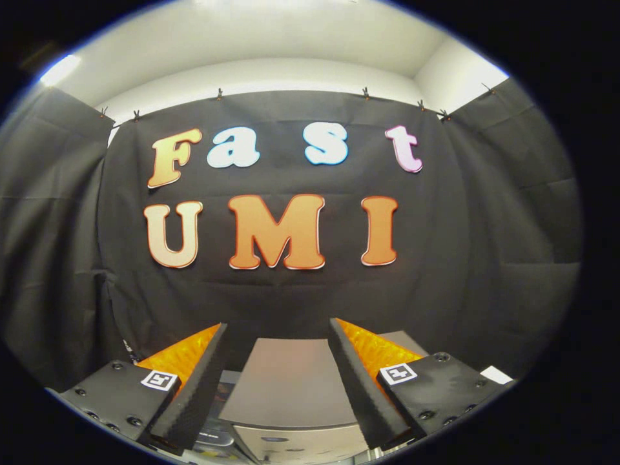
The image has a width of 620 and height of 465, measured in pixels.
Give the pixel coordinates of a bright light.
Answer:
[60,70]

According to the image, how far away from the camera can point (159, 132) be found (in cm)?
77.2

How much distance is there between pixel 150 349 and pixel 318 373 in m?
1.048

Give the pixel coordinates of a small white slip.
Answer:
(496, 374)

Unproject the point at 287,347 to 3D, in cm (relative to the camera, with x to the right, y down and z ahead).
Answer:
(-4.5, 32.8, 44.3)

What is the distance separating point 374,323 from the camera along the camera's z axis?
0.813 m

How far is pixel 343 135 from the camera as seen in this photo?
2.761 ft

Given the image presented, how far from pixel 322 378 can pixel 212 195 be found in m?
0.809

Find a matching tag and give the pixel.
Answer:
(398,373)

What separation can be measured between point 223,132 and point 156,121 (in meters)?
0.507

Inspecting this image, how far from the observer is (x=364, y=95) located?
88.5 centimetres

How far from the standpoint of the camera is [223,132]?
2.650 feet

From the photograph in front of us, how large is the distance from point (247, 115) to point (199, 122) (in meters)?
0.254

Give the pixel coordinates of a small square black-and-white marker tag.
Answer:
(159, 380)

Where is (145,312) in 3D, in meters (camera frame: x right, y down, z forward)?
(-0.808, 0.470, 0.723)

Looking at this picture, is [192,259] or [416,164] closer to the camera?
[192,259]

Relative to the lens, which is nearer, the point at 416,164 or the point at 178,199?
the point at 178,199

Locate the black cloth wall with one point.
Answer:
(51, 258)

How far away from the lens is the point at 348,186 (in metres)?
0.817

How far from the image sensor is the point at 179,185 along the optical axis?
0.766m

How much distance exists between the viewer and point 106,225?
67.9 centimetres
